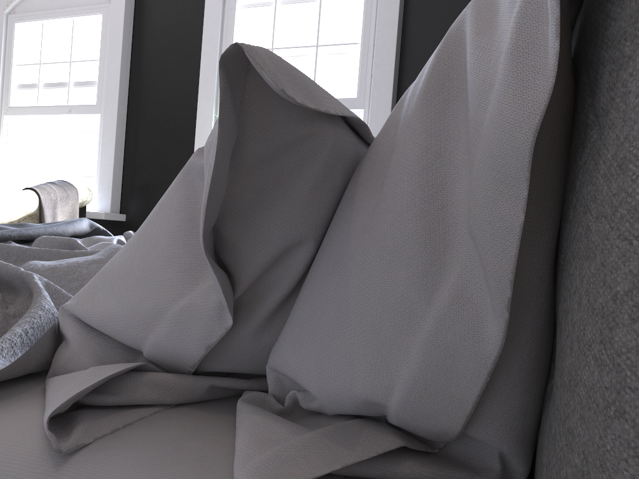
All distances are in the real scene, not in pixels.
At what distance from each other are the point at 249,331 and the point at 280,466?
8.5 inches

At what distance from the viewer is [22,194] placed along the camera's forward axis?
412cm

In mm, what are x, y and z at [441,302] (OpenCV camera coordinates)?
(105, 44, 477)

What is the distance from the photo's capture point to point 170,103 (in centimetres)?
538

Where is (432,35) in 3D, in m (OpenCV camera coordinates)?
(0.90, -1.73, 4.44)

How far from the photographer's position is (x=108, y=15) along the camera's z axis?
5.54 metres

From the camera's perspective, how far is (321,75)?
470cm

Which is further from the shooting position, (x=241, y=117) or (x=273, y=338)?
(x=273, y=338)

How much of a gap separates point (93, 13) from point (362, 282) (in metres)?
6.10

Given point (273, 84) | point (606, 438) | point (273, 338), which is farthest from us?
point (273, 338)

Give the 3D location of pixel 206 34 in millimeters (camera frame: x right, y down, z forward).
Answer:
(-1038, -1981, 5072)

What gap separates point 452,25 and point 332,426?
392 mm

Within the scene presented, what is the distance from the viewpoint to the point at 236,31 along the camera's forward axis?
5018mm

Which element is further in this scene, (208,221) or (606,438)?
(208,221)

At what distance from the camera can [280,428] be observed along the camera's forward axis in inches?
21.0

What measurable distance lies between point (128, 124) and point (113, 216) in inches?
37.4

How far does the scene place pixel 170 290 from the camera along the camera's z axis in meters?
0.66

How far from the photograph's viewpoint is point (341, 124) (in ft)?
2.06

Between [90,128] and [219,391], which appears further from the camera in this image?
[90,128]

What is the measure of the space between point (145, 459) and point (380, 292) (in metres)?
0.27

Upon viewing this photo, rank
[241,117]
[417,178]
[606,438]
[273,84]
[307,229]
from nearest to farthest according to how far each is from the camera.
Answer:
[606,438]
[273,84]
[417,178]
[241,117]
[307,229]

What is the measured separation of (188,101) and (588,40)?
526 cm

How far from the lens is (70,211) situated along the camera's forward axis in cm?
448
